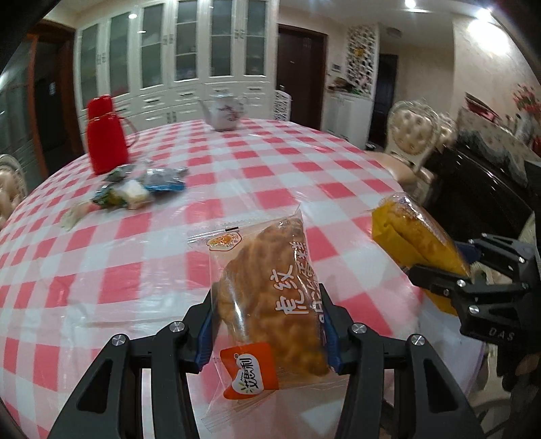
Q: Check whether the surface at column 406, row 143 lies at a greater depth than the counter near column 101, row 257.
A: Yes
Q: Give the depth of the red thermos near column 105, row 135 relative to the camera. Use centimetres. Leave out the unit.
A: 40.6
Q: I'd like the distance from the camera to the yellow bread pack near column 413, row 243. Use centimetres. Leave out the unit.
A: 12.6
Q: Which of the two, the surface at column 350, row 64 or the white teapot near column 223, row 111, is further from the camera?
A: surface at column 350, row 64
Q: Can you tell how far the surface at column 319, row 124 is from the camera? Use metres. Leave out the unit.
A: 3.363
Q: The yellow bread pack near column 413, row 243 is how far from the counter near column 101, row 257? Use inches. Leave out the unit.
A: 13.6
